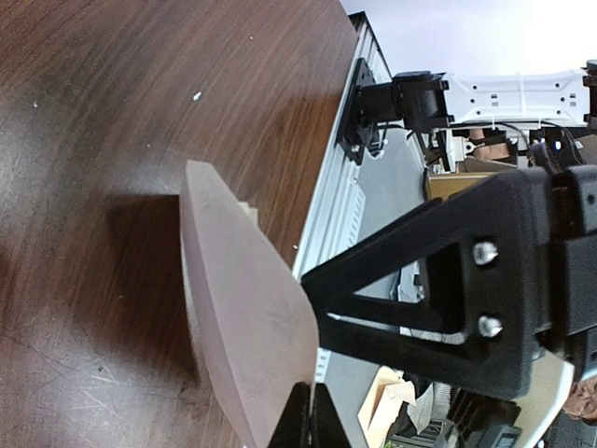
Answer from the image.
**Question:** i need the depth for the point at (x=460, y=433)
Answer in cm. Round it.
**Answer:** 11cm

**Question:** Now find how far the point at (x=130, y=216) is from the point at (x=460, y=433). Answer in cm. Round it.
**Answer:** 22cm

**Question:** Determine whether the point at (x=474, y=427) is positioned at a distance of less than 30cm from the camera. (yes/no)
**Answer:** yes

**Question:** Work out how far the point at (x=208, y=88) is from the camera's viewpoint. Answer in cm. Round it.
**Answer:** 23cm

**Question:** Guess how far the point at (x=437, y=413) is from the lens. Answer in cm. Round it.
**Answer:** 83cm

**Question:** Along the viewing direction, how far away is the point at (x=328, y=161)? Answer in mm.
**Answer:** 395mm

